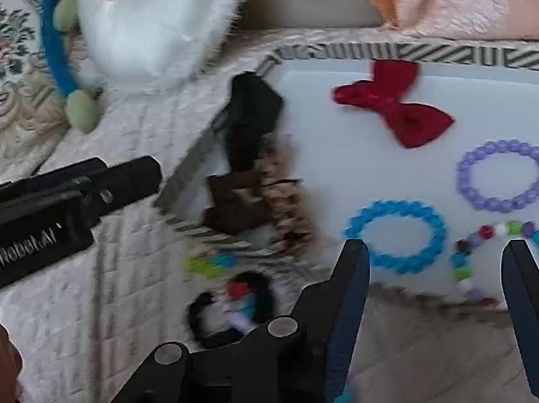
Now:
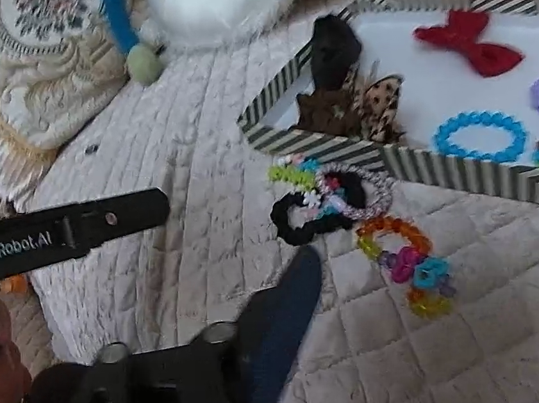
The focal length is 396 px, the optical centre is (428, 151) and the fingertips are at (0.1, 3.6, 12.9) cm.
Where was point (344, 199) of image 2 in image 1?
[251, 308]
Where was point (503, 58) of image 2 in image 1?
[429, 124]
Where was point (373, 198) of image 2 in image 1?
[282, 305]
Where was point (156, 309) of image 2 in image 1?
[98, 399]
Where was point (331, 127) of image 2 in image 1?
[240, 220]
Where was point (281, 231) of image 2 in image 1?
[196, 336]
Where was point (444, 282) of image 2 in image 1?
out of view
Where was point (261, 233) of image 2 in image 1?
[182, 332]
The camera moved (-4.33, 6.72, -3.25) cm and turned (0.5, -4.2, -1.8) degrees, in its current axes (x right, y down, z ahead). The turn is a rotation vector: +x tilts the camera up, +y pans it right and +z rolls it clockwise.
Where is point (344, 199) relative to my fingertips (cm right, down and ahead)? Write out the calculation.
In image 1: (251, 308)
Lens distortion: too large to triangulate
Estimated depth ≈ 26.3 cm
Right of the camera ≈ -5.7 cm
Down from the camera ≈ 3.3 cm
Offset = (right, down, depth) - fingertips = (-5.7, 3.3, 26.3) - (0.1, 3.6, 12.9) = (-5.8, -0.3, 13.4) cm
Is that point where the fingertips would close? no
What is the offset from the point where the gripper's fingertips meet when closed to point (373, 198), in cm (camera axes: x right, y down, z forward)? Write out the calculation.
In image 1: (282, 305)
Lens distortion: too large to triangulate
Estimated depth ≈ 27.6 cm
Right of the camera = (x - centre x) × depth / focal length = (373 - 428) × 27.6 / 396 = -3.8 cm
Down from the camera = (y - centre y) × depth / focal length = (198 - 151) × 27.6 / 396 = 3.3 cm
Offset = (right, down, depth) - fingertips = (-3.8, 3.3, 27.6) - (0.1, 3.6, 12.9) = (-3.9, -0.3, 14.7) cm
Is that point where the fingertips would close? no
